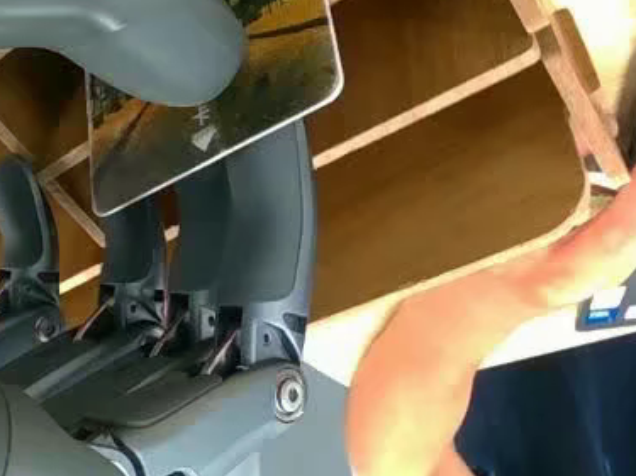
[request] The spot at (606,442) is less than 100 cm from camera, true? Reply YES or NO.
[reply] YES
